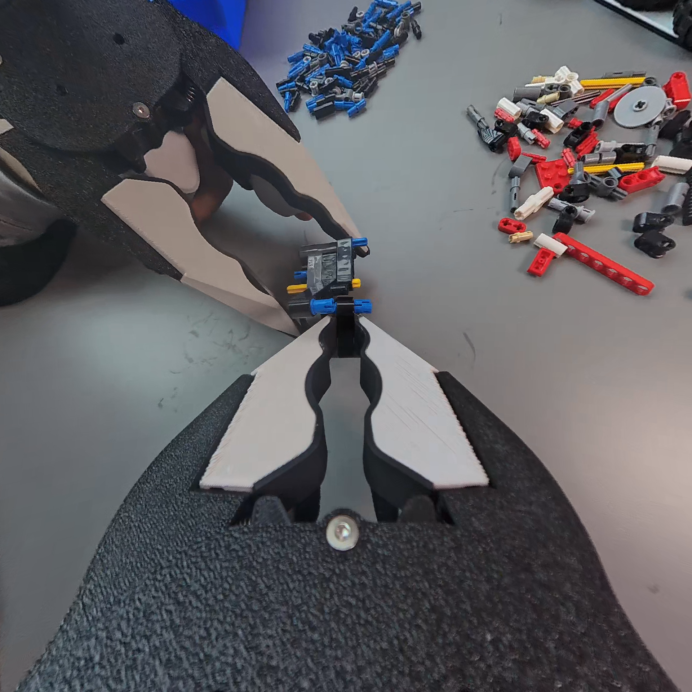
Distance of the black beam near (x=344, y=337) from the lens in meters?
0.141 m
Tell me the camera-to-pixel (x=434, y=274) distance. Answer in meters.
0.182 m
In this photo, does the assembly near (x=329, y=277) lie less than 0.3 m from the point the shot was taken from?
yep
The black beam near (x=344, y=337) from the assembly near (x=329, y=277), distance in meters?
0.034 m
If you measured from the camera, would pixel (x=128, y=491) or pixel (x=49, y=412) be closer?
pixel (x=128, y=491)
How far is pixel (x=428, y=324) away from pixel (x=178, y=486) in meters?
0.147 m
